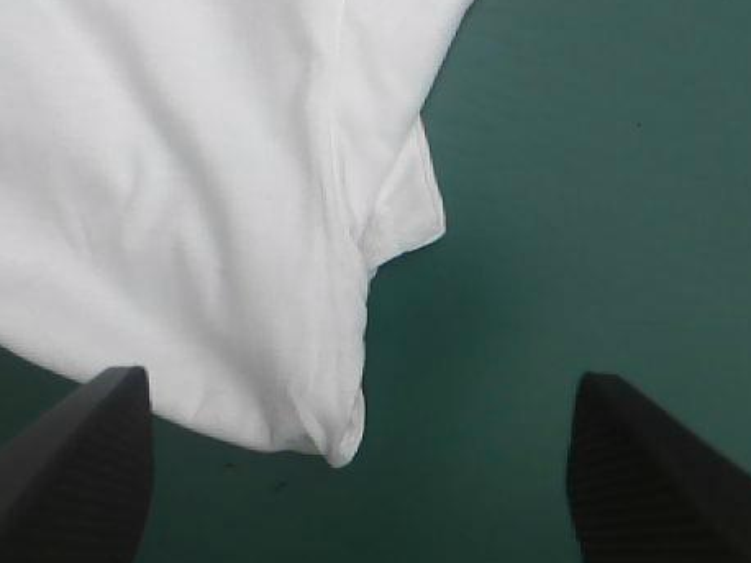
### The gripper should point straight at the T-shirt at (125, 105). How far must it move in each in-plane direction?
7.8cm left and 1.1cm up, roughly.

### How far ahead of the fingertips is the T-shirt at (125, 105), measured along the gripper's pointing direction?
16.6cm.

